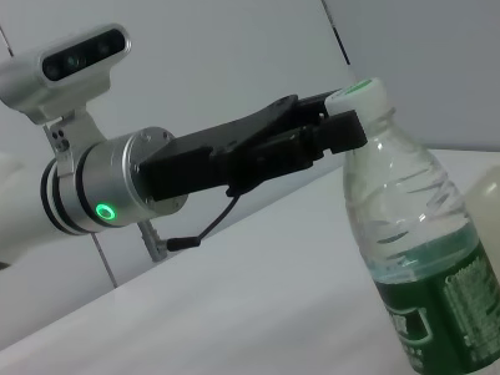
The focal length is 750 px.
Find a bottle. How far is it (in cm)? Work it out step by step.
Location: (414, 231)
Opposite edges: (364, 261), (469, 217)
Span in the image = sqrt((469 - 364)^2 + (261 - 217)^2) = 114 px
True span ≈ 5.7 cm
Depth = focal length * true span / span in the image = 750 * 5.7 / 114 = 37.5 cm
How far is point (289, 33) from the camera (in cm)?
102.8
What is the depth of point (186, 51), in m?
0.985
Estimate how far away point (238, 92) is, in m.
1.006
